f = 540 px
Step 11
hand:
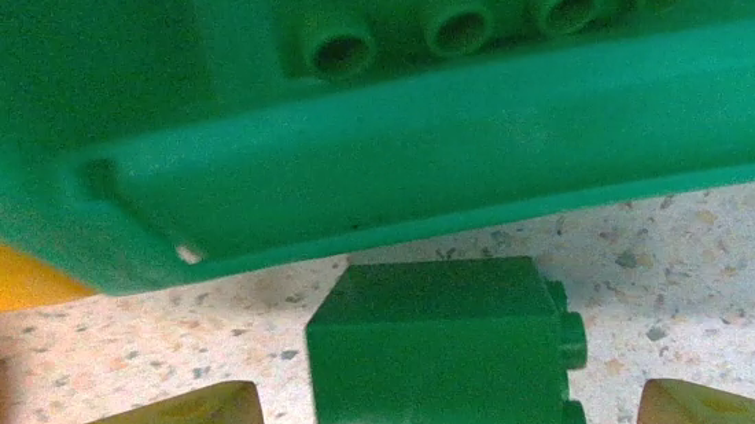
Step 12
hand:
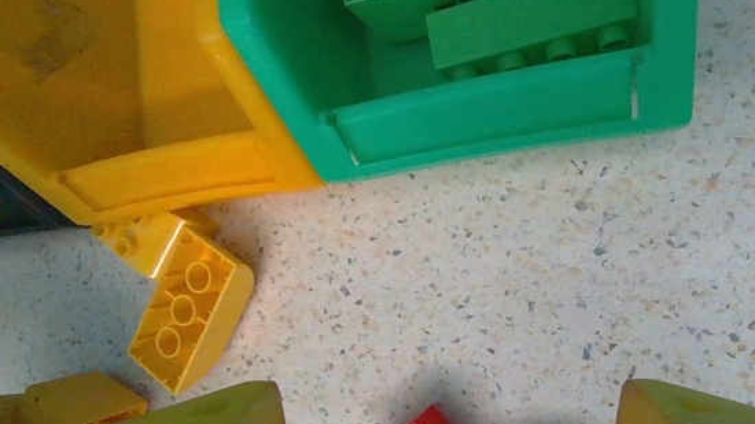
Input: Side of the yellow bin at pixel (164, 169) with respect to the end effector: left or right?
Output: left
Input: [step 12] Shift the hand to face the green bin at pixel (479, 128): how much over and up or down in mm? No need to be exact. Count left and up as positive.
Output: [-10, 21]
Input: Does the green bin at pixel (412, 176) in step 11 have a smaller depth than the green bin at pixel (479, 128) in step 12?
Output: yes
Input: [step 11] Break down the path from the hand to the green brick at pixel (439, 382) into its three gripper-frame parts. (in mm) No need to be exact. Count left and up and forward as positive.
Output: [2, 13, -7]
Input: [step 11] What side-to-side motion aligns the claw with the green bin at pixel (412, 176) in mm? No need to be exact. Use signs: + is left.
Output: 5
